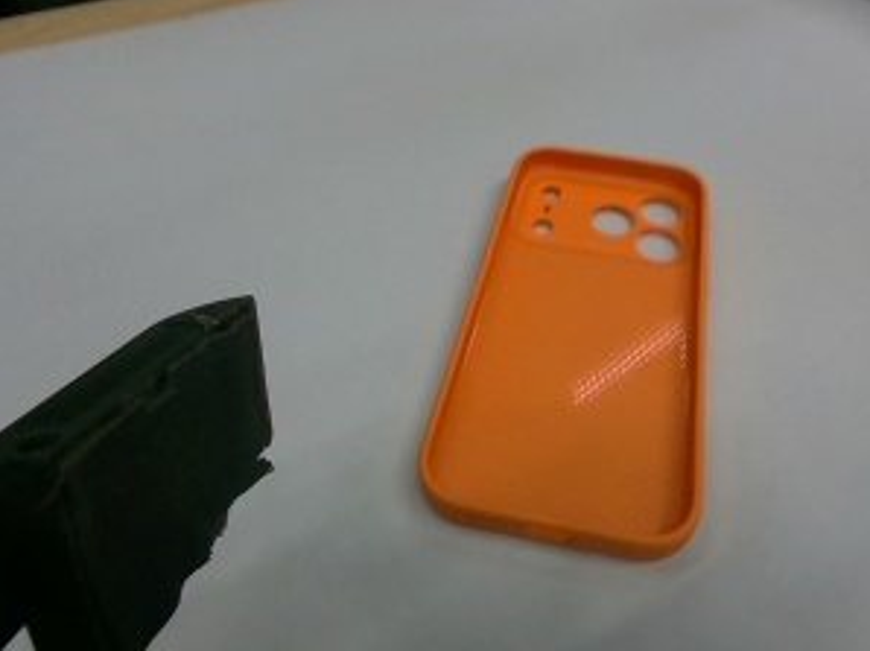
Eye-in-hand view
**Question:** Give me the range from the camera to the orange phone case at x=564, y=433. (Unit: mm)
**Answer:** It's about 183 millimeters away.

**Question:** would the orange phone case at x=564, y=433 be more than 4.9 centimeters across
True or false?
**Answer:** True

